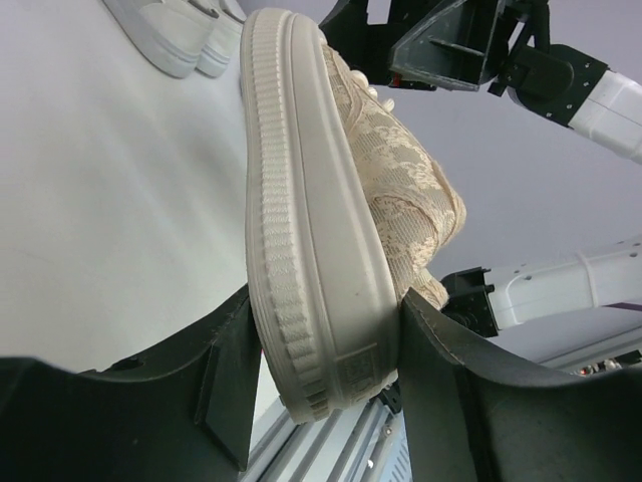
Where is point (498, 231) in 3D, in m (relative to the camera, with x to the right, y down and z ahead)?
(0.326, -0.019, 0.741)

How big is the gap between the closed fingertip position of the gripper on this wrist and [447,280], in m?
0.379

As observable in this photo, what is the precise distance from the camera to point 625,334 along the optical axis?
2.298 ft

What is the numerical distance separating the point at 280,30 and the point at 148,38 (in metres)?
0.365

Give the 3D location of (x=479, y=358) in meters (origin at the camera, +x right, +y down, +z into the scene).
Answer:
(0.030, 0.023, 0.077)

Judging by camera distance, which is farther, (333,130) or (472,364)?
(333,130)

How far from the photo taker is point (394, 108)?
2.514ft

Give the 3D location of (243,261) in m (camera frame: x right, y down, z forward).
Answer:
(-0.083, 0.020, 0.392)

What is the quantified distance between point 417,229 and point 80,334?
8.56 inches

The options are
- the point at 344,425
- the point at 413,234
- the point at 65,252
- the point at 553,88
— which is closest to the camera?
the point at 413,234

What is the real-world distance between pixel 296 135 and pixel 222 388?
80 mm

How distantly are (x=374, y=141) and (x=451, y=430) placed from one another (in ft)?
0.358

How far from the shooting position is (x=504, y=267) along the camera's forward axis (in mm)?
466

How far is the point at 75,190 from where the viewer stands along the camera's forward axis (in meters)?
0.286

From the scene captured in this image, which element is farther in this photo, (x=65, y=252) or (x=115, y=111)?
(x=115, y=111)

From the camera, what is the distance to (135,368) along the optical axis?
7.1 cm

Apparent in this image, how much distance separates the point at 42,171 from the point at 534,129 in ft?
2.327

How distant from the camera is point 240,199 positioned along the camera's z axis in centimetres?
44.2

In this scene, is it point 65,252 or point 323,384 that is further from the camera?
point 65,252

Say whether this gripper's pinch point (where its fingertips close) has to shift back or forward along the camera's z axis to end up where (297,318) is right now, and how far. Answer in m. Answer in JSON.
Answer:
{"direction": "back", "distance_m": 0.038}

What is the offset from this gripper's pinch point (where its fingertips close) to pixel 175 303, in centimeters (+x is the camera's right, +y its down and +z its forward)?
(-11.9, 2.9, 15.5)

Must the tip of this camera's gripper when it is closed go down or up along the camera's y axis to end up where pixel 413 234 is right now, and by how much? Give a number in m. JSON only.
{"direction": "up", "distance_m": 0.022}

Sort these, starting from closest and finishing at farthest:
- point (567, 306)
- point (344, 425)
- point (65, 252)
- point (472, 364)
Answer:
point (472, 364), point (65, 252), point (344, 425), point (567, 306)

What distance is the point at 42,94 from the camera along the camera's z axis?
1.003 feet

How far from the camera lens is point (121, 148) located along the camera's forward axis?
343 millimetres

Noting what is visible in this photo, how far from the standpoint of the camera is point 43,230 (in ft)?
0.829

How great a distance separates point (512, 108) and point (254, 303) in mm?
715
